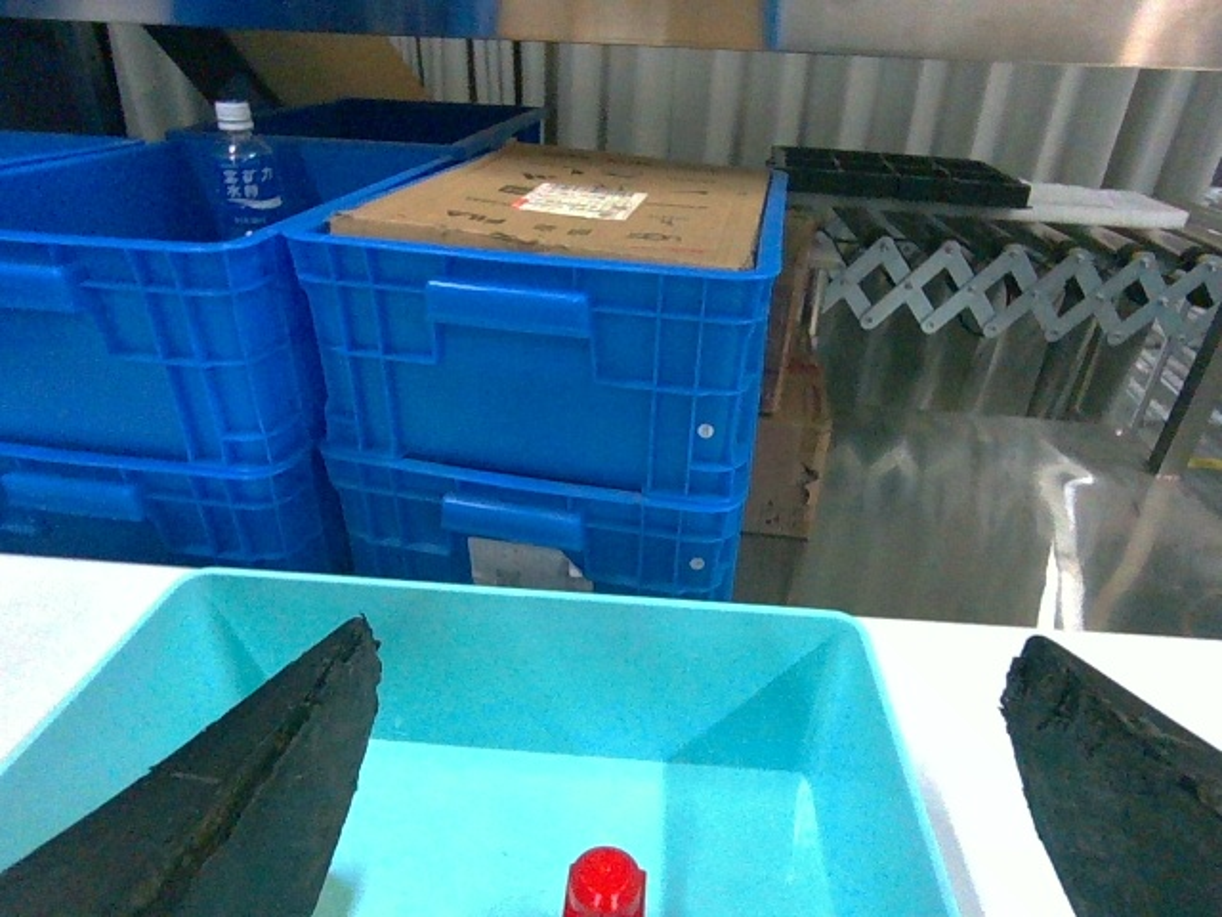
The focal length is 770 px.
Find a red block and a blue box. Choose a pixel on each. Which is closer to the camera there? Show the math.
Red block: pixel (606, 889), depth ~ 28.9 cm
Blue box: pixel (764, 633), depth ~ 35.4 cm
Depths: 28.9 < 35.4
Closer to the camera: red block
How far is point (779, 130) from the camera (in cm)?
187.0
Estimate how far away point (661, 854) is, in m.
0.35
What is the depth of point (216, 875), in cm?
6.7
